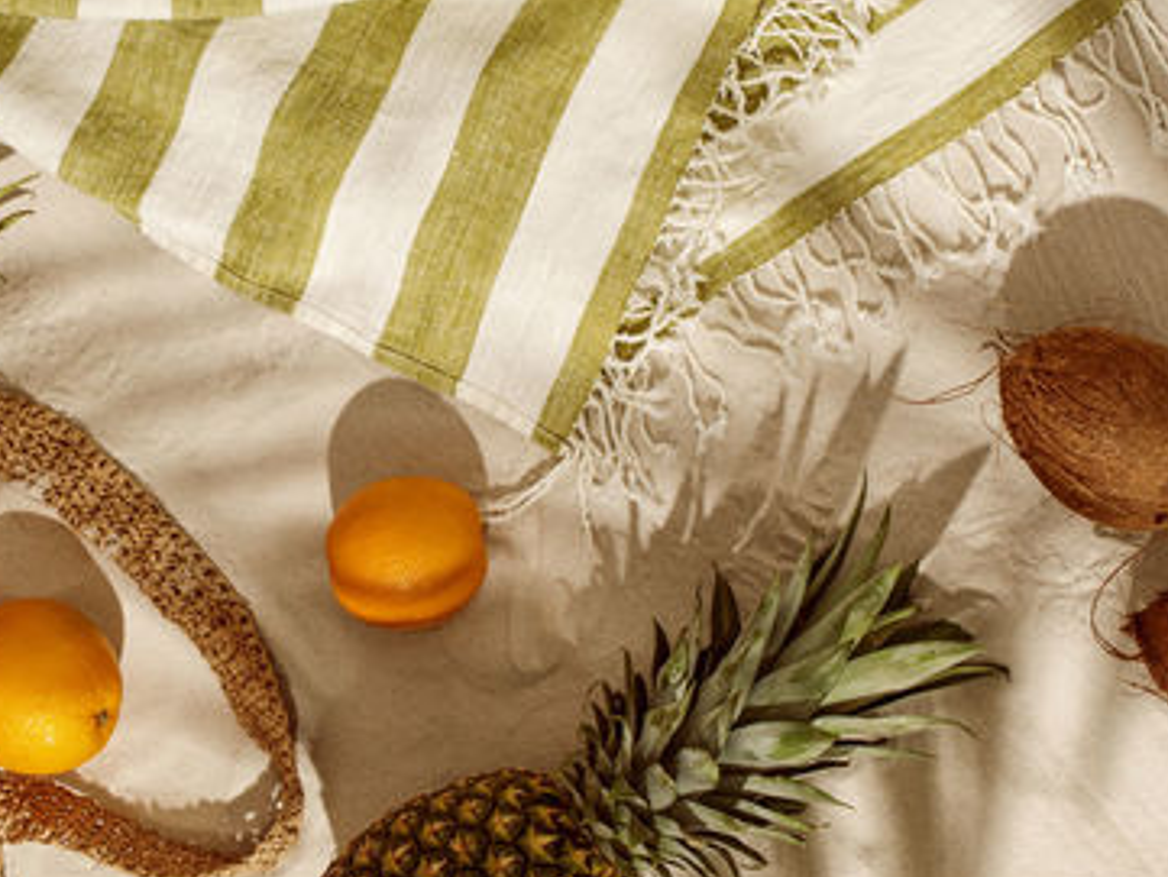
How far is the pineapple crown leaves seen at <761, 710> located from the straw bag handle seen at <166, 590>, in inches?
About 11.5 inches.
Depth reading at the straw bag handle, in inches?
About 28.2 inches.
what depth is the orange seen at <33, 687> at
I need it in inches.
About 26.1 inches.
